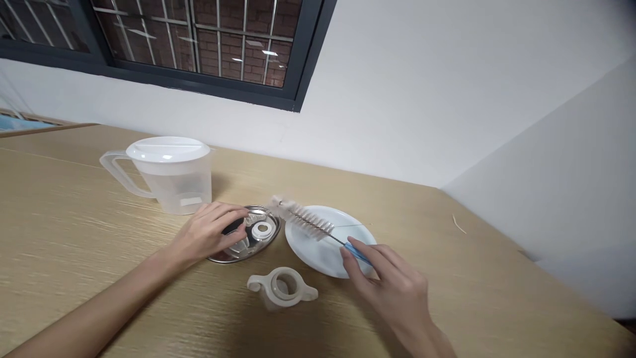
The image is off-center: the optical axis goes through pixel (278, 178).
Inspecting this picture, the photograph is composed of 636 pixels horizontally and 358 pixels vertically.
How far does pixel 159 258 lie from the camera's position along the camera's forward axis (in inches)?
8.73

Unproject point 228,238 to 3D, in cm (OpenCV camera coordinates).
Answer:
(-8.2, 13.1, 25.4)

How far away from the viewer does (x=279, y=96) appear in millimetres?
631

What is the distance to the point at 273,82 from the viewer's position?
4.068 ft

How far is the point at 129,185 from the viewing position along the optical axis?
0.322m

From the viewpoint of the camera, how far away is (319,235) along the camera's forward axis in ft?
0.825

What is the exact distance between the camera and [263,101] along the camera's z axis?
2.125 feet

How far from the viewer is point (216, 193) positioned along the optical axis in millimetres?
483

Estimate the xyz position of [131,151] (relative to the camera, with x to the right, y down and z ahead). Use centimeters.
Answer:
(-25.3, -6.1, 26.4)

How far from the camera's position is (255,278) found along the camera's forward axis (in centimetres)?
22.0

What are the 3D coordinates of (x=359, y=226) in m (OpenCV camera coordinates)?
(0.194, 0.151, 0.368)

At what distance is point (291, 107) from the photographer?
646mm
